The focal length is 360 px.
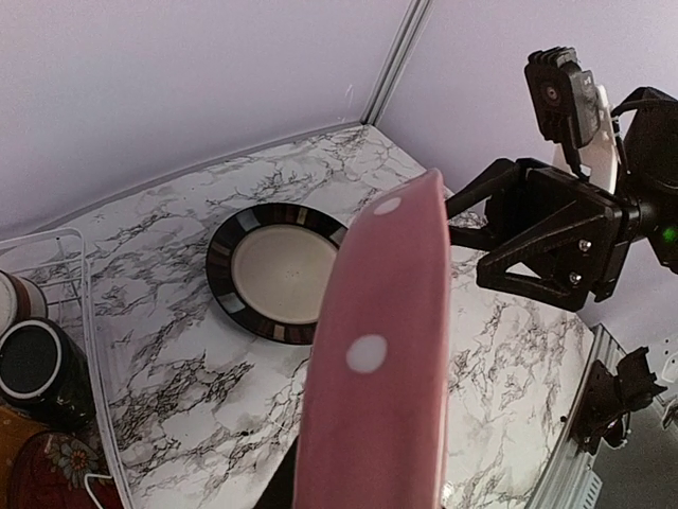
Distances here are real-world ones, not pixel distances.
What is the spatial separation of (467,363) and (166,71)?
1.920ft

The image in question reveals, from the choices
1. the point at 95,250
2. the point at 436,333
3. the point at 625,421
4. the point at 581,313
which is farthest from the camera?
the point at 581,313

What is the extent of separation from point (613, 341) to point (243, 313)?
76.0 cm

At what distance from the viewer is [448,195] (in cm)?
73.0

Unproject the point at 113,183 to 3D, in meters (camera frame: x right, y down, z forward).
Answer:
(-0.354, -0.119, 0.460)

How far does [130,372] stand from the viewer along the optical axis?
1.078ft

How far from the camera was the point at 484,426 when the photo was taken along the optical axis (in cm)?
42.1

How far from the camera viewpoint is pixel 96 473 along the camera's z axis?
22.3 centimetres

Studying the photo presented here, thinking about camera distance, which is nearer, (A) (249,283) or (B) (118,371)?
(B) (118,371)

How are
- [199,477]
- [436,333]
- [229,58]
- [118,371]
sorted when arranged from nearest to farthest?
[436,333]
[199,477]
[118,371]
[229,58]

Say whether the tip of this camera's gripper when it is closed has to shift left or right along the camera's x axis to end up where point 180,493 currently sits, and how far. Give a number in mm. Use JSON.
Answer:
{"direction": "left", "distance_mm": 162}

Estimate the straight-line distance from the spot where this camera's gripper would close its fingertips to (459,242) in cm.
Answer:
16.1

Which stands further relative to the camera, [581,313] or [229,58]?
[581,313]

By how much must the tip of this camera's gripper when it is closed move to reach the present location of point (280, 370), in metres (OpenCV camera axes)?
(-0.075, 0.070, 0.298)

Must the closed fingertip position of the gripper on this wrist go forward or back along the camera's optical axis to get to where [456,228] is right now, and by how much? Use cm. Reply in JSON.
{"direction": "forward", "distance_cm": 12.5}

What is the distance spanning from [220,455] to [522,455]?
39.2 cm

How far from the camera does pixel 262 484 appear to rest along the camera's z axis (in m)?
0.306

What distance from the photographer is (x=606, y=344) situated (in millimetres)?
613

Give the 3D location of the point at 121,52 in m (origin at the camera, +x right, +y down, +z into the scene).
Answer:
(-0.274, -0.256, 0.326)

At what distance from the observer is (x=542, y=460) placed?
0.408m

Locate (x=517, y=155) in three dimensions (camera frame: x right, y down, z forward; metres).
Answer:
(0.348, -0.216, 0.646)

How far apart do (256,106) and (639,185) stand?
1.859 ft

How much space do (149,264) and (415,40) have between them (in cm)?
68.8

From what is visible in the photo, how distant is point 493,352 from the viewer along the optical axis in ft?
1.657

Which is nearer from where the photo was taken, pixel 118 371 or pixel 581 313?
pixel 118 371

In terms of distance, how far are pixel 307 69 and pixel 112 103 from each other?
35.0cm

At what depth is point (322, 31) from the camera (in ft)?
1.748
